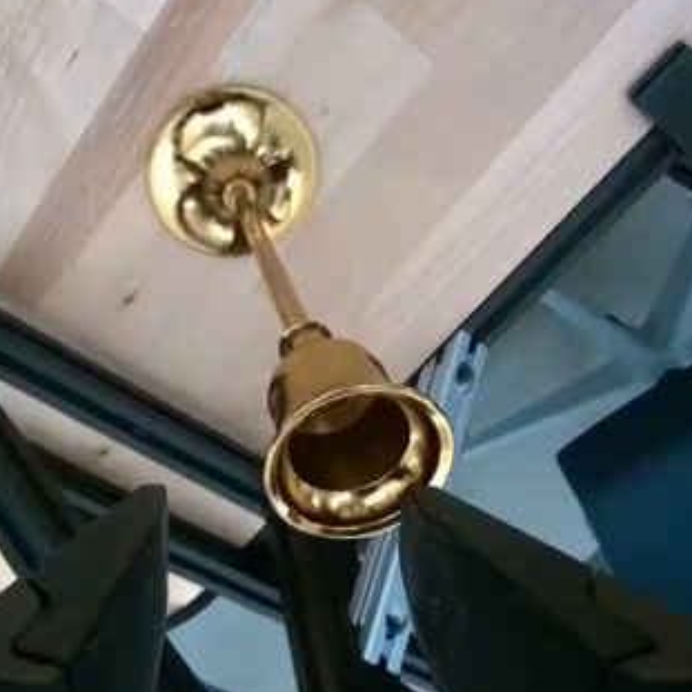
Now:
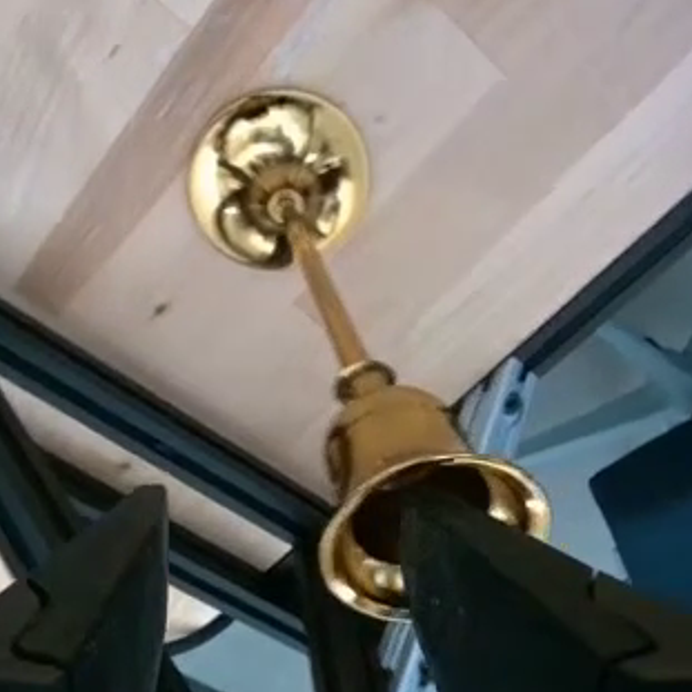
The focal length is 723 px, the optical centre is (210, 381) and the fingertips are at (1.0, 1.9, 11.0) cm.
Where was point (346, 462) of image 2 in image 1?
[283, 404]
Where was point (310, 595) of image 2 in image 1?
[283, 564]
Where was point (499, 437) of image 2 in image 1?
[453, 405]
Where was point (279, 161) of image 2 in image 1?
[231, 153]
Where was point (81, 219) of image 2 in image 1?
[49, 217]
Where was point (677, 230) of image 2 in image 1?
[605, 202]
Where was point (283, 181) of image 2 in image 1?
[236, 172]
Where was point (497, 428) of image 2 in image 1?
[450, 397]
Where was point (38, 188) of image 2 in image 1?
[8, 189]
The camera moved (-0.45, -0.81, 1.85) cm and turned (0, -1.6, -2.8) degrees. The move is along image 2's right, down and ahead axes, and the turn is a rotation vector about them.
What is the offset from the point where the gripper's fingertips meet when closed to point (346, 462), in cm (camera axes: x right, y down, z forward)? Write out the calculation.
Match in image 1: (283, 404)
Lens distortion: small
Corrected for the turn = (283, 404) rotated by (0, 1.6, 2.8) degrees = (302, 408)
Parallax in y = 408 - 462 = -54 px
Pixels from centre = 408 - 381 = 27 px
Depth = (focal length * move down - pixels from centre * move ahead) / parallax = (723 * (-0.81) - 27 * 1.85) / (-54) = (-585.63 - 49.95) / (-54) = -635.58 / (-54) = 11.8 cm
Right of the camera = (x - centre x) * depth / focal length = (346 - 210) * 11.8 / 723 = 2.2 cm
Down from the camera = (y - centre y) * depth / focal length = (462 - 381) * 11.8 / 723 = 1.3 cm
Offset = (right, down, depth) - fingertips = (2.2, 1.3, 11.8) - (1.0, 1.9, 11.0) = (1.2, -0.6, 0.8) cm
If I closed now, would that point be between the fingertips? maybe
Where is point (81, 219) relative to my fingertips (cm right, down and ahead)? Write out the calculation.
Match in image 1: (49, 217)
Lens distortion: small
Corrected for the turn = (49, 217) rotated by (0, 1.6, 2.8) degrees = (78, 211)
Parallax in y = 211 - 219 = -8 px, too small to triangulate
Estimated depth: about 28.4 cm
Right of the camera = (x - centre x) * depth / focal length = (81 - 210) * 28.4 / 723 = -5.1 cm
Down from the camera = (y - centre y) * depth / focal length = (219 - 381) * 28.4 / 723 = -6.4 cm
Offset = (right, down, depth) - fingertips = (-5.1, -6.4, 28.4) - (1.0, 1.9, 11.0) = (-6.1, -8.3, 17.4) cm
If I closed now, would that point be between the fingertips? no
